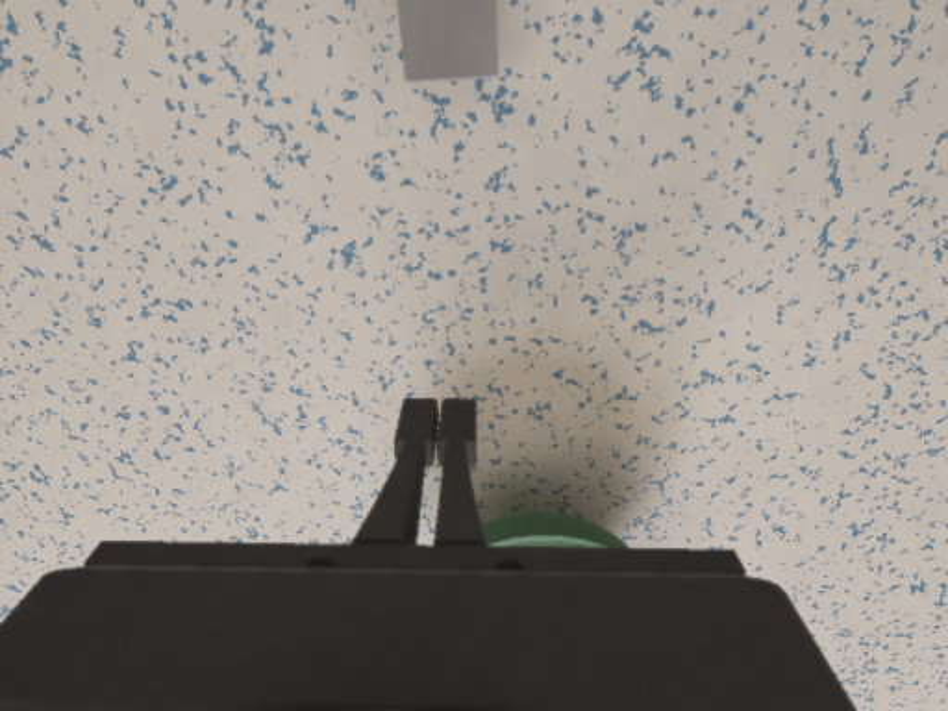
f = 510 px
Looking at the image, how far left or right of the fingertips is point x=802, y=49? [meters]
right by 0.112 meters
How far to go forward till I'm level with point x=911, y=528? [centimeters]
approx. 4.7 centimeters
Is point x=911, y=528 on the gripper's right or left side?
right
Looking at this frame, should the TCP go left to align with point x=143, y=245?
yes
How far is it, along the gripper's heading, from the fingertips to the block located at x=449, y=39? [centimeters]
approx. 3.8 centimeters
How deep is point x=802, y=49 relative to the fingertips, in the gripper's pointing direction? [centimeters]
approx. 5.6 centimeters
